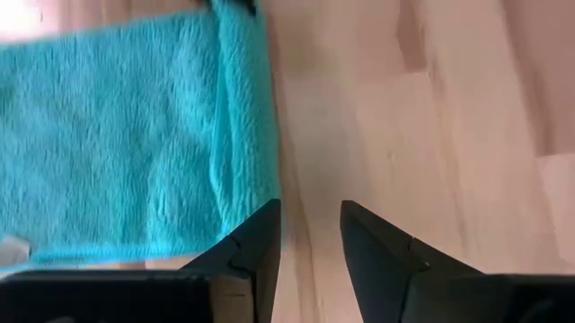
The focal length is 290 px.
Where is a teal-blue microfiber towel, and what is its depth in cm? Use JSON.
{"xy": [138, 129], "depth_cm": 17.4}
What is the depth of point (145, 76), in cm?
17.8
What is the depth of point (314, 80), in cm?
16.8
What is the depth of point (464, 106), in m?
0.155
